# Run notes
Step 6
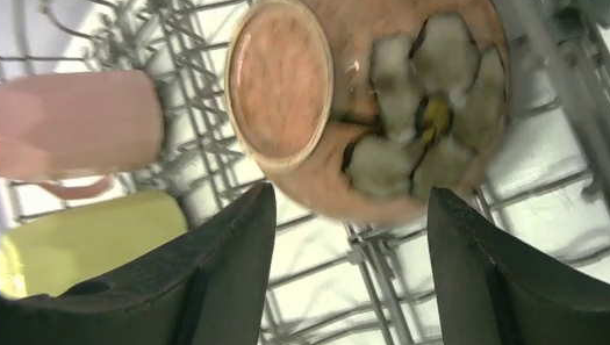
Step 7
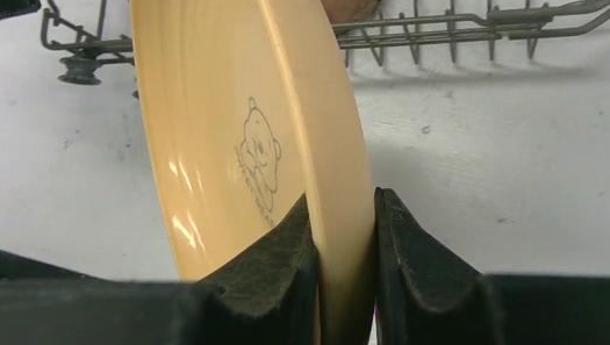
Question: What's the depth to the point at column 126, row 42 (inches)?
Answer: 15.0

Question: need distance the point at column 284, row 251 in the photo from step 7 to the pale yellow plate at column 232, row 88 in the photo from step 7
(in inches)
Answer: 5.0

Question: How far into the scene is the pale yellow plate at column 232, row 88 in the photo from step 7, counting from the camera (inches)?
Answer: 8.2

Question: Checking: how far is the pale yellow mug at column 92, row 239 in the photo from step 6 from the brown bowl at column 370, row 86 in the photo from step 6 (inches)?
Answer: 10.4

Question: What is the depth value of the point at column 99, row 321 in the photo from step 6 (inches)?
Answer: 2.1

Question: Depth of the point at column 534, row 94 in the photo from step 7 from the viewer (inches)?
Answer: 14.4

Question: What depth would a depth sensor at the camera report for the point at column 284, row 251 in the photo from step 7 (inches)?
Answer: 3.7

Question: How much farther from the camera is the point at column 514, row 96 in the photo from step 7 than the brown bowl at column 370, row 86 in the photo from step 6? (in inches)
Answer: 7.8

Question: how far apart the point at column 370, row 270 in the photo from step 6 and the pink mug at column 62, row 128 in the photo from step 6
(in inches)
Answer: 9.3

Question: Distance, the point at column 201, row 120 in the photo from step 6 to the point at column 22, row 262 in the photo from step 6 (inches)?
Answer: 5.7

